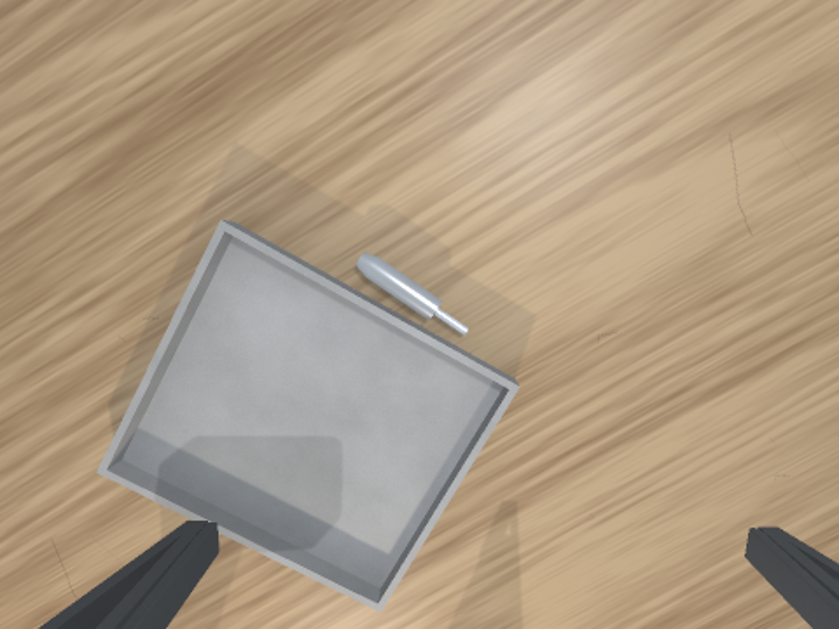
Measured at the fingertips, my distance to point <764, 435> is 20.2 cm.
The approach depth from the fingertips to point <338, 537> is about 11.9 cm.
In gripper coordinates, the vertical delta from the gripper's pointing axis to the plug at <406, 290> is 3.5 cm up.
The lateral correction needed for the tray at <305, 418> is to the left.
The alignment correction needed for point <443, 308> in the gripper's own frame is 0.7 cm left and 2.6 cm up.
In the gripper's forward direction, the gap from the tips to the plug at <406, 290> measures 11.6 cm.
